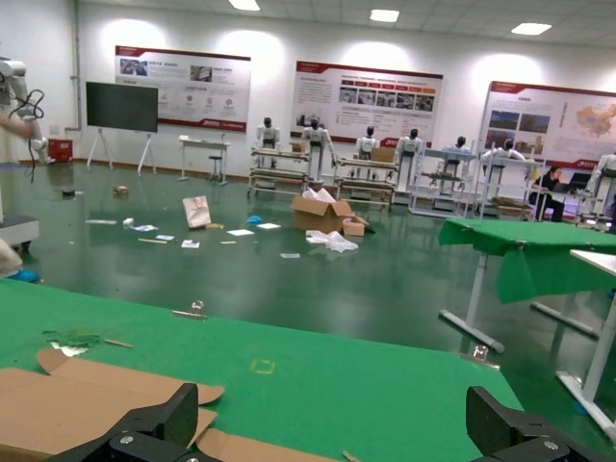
Check which of point (212, 207) and point (79, 37) is farther from the camera.
point (79, 37)
Tell me how far into the scene point (186, 260) sits, measured from the camera. [m]
about 3.31 metres
For this image, is point (153, 115) less than 2.9 metres away from the camera?
no
Which is nearer to the camera, would you say: point (18, 43) or point (474, 257)?
point (474, 257)
What's the camera depth reading for point (337, 154), in m?
about 6.73 metres
What is the direct line distance between point (474, 257) and point (153, 115), in m?
about 6.11 metres
